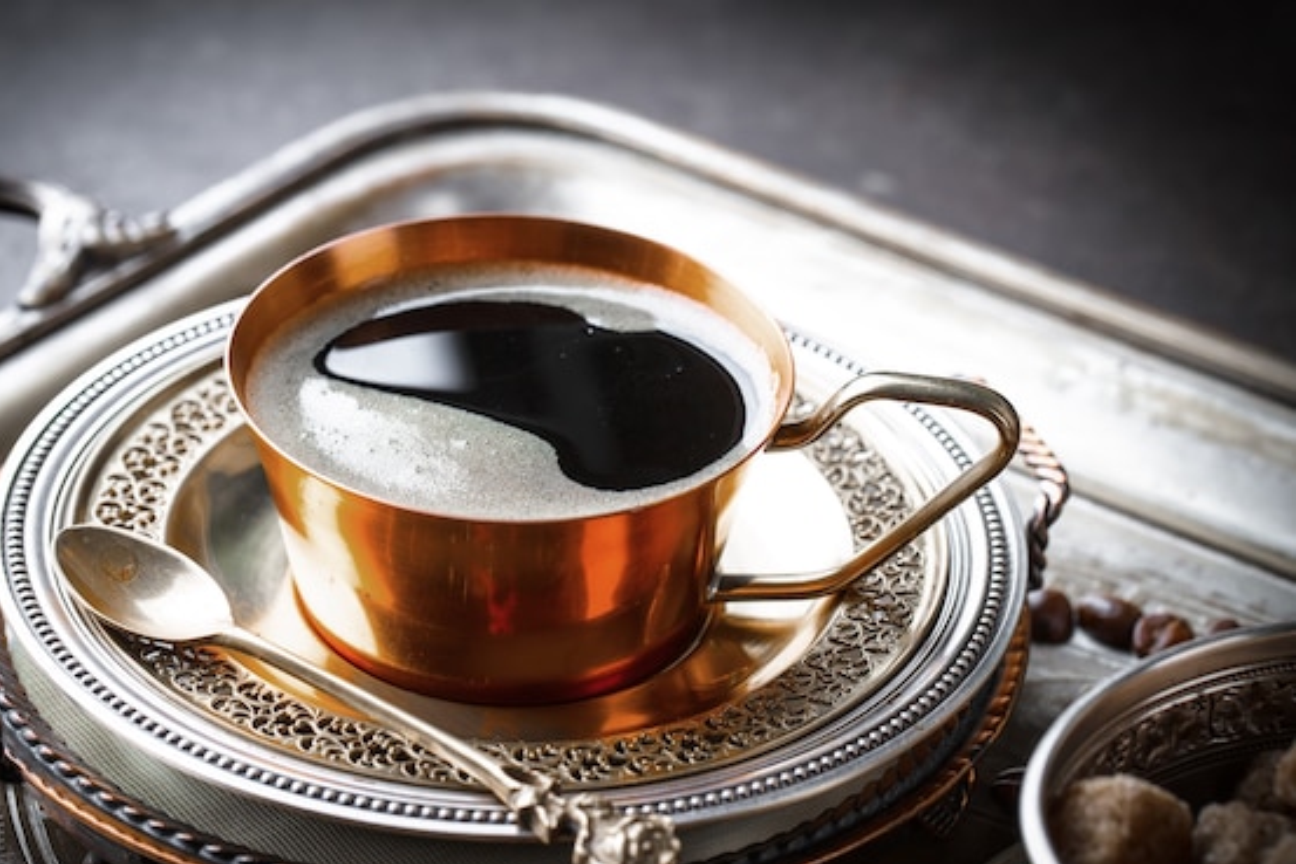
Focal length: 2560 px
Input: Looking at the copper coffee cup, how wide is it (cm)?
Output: 7.4cm
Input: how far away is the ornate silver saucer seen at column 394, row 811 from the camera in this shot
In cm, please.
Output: 36.7cm
